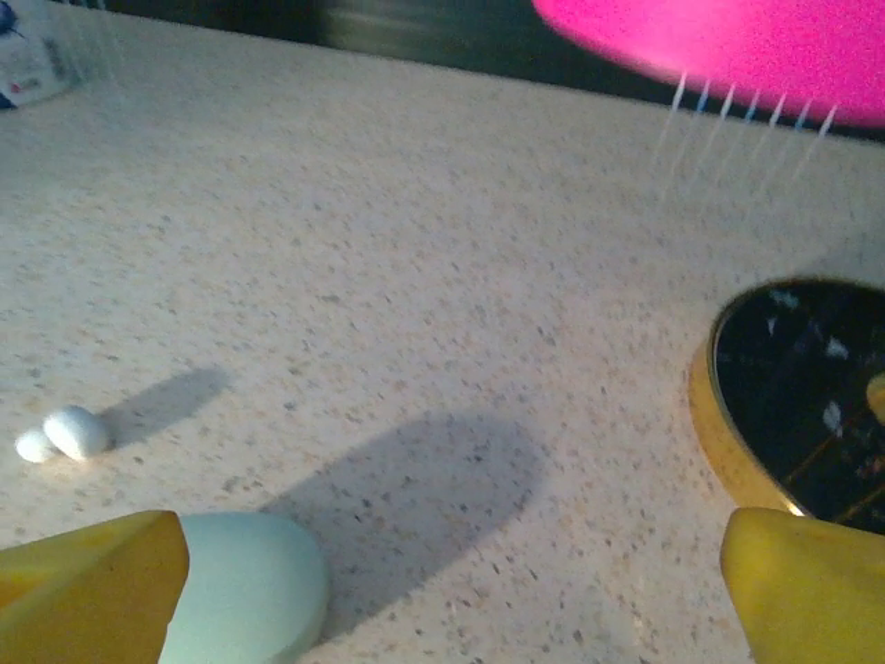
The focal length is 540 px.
Query: Quick one: fingertip distance to the pale case at <249, 581> (metres)? Reply in plain English.
Result: I estimate 0.076 meters.
